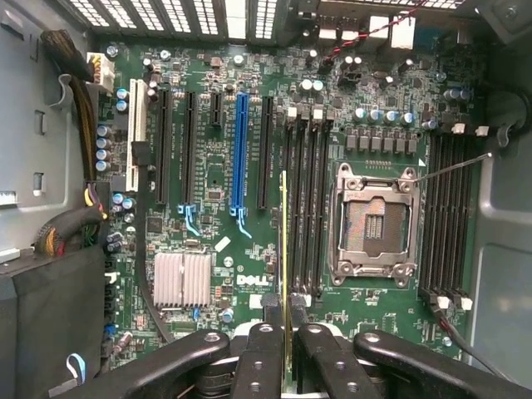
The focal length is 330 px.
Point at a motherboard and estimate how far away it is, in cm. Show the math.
Position in the image: (296, 150)
Edges: (112, 203), (476, 200)
Size in the image = √((476 - 112)² + (203 - 200)²) = 364 px
Actual size ≈ 30.5 cm
Depth = focal length · actual size / size in the image = 330 · 30.5 / 364 = 27.7 cm
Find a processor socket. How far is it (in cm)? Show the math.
Position in the image: (374, 215)
Edges: (370, 277), (375, 177)
Size in the image = √((375 - 370)² + (277 - 177)²) = 100 px
Actual size ≈ 8.4 cm
Depth = focal length · actual size / size in the image = 330 · 8.4 / 100 = 27.7 cm
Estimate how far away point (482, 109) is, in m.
0.279
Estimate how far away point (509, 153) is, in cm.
25.8
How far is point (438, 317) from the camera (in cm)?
26.5
